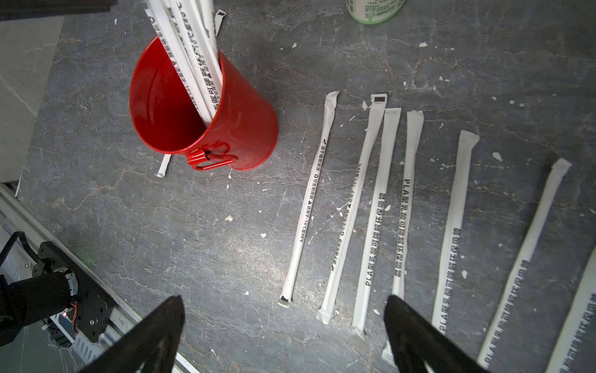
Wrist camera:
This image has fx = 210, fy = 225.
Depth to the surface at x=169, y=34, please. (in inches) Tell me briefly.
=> Estimated at 5.5 inches.
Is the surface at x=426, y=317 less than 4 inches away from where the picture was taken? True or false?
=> false
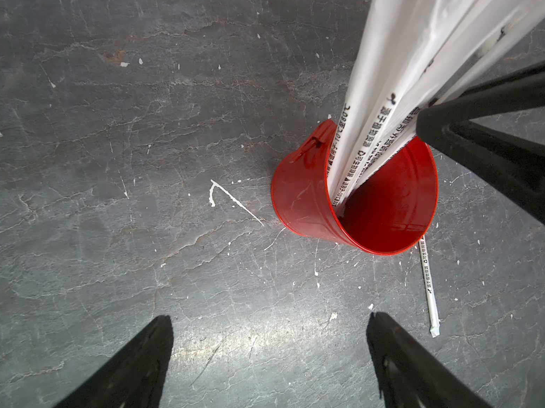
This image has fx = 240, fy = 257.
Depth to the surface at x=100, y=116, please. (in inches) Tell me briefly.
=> Estimated at 8.2 inches.
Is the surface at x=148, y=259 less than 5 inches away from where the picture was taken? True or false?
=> false
